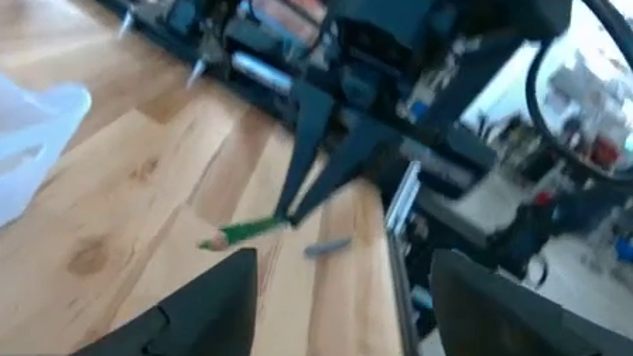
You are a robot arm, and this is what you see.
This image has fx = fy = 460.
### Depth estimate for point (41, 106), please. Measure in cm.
About 26.4 centimeters from the camera.

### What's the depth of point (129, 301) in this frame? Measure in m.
I'd say 0.266 meters.

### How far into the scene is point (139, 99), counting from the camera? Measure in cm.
Point (139, 99) sits about 46.5 centimeters away.

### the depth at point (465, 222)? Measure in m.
It's 0.739 meters away.

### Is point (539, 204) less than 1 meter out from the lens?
Yes

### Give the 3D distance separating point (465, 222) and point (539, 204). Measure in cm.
Roughly 11.4 centimeters in a straight line.

